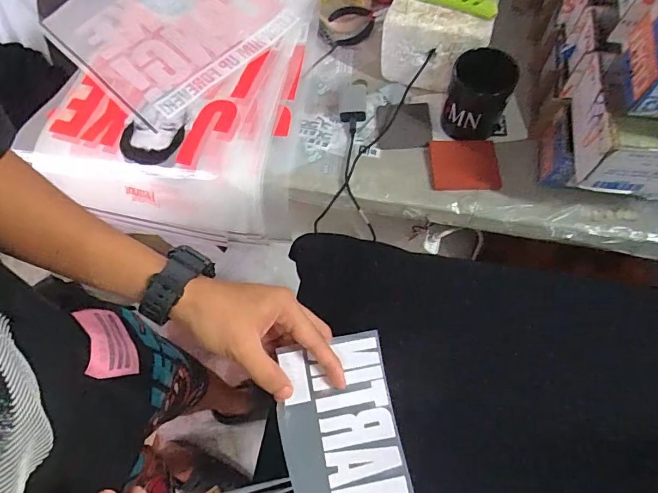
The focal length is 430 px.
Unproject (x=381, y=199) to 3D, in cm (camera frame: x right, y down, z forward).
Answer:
(7.2, -6.4, 58.5)

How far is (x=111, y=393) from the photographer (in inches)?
17.44

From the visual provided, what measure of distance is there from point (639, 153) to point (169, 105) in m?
0.618

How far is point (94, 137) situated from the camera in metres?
0.647

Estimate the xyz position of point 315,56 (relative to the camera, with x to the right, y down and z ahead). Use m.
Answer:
(-0.023, -0.314, 0.707)

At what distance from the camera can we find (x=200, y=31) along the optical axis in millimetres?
732

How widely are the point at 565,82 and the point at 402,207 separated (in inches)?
9.79

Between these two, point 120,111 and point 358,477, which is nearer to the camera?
point 358,477

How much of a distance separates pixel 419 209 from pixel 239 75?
1.184 ft

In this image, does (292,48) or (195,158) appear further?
(292,48)

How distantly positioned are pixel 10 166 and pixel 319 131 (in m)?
0.409

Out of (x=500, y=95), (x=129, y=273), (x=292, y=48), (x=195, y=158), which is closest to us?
(x=129, y=273)

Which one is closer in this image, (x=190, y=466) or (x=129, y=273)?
(x=129, y=273)

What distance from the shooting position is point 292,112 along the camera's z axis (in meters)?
0.654

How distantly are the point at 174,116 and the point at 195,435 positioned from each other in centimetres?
85.3

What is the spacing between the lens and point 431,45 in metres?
0.587

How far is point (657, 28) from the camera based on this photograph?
0.400 meters

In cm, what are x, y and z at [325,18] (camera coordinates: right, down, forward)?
(-0.6, -38.4, 72.1)

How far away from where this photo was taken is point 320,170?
601 millimetres

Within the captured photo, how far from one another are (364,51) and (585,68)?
332 mm

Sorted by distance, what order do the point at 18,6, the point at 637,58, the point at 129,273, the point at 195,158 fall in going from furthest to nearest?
the point at 18,6 → the point at 195,158 → the point at 637,58 → the point at 129,273

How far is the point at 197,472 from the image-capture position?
108.4 centimetres

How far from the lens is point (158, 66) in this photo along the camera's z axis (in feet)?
2.292
